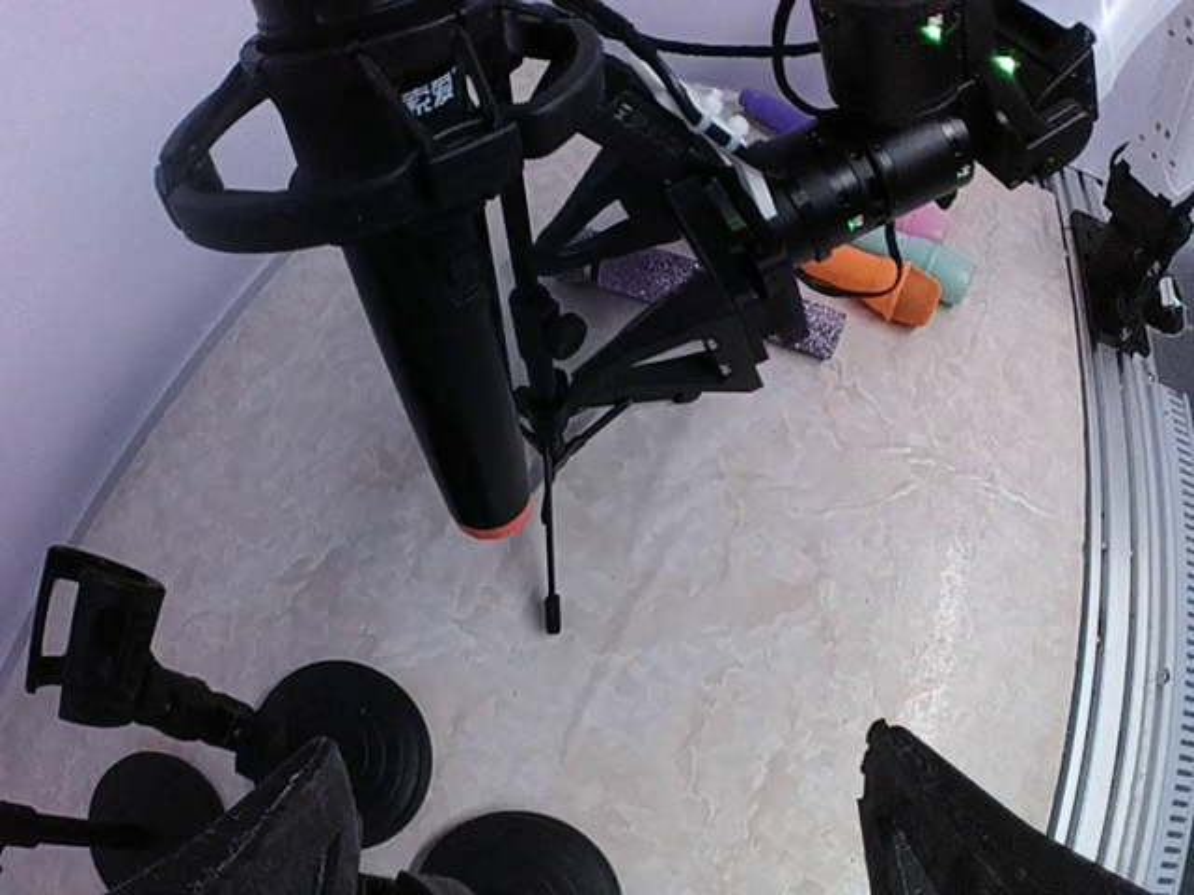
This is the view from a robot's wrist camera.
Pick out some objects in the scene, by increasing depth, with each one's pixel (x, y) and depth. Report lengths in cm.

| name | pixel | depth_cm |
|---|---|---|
| black round disc | [163, 795] | 30.0 |
| black round disc | [510, 853] | 30.0 |
| black round disc | [383, 739] | 32.4 |
| orange plastic cup | [913, 301] | 45.6 |
| purple glitter tube | [648, 276] | 47.7 |
| pink cup | [930, 220] | 49.4 |
| purple marker | [771, 112] | 61.4 |

